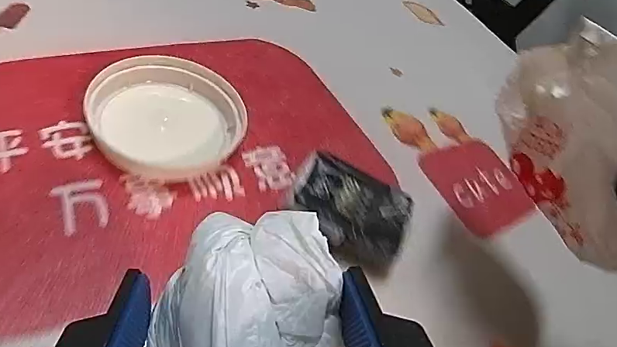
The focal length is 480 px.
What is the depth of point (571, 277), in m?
0.274
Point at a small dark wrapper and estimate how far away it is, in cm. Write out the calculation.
Pixel: (353, 213)
Edges: (294, 182), (402, 238)
Span in pixels = √((402 − 294)² + (238 − 182)²) = 122 px
True span ≈ 6.5 cm
Depth = focal length × true span ÷ span in pixels = 480 × 6.5 ÷ 122 = 25.6 cm
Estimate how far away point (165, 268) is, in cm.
21.1
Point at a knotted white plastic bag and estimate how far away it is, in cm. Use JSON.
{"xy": [248, 322], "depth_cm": 10.5}
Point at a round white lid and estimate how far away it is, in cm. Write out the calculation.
Pixel: (166, 125)
Edges: (86, 89), (235, 148)
Span in pixels = √((235 − 86)² + (148 − 89)²) = 160 px
True span ≈ 9.1 cm
Depth = focal length × true span ÷ span in pixels = 480 × 9.1 ÷ 160 = 27.3 cm
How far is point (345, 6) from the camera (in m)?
0.451
